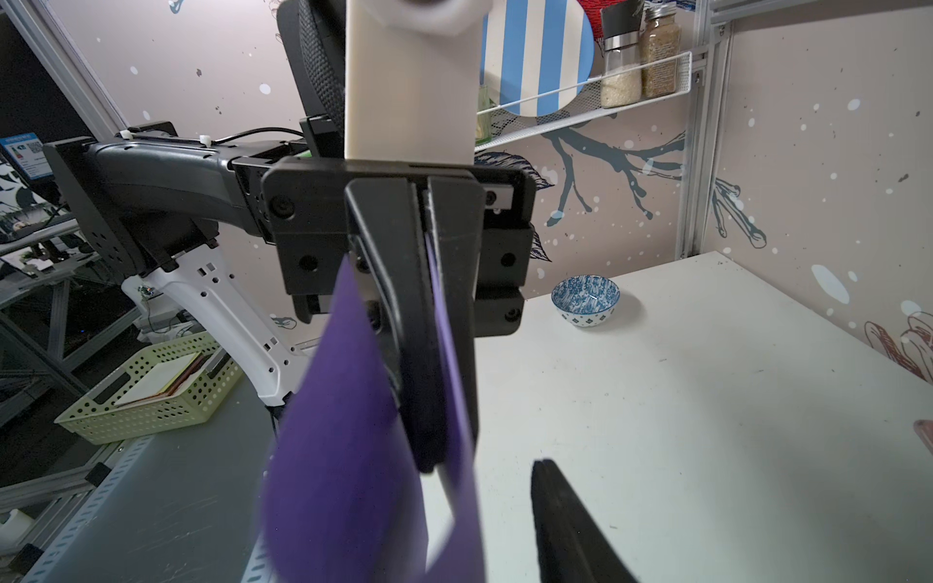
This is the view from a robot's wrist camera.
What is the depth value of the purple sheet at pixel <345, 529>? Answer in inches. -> Approx. 1.9 inches
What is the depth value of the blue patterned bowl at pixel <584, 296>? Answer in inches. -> Approx. 25.6 inches
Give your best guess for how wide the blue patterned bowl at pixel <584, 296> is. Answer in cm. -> Approx. 11.6 centimeters
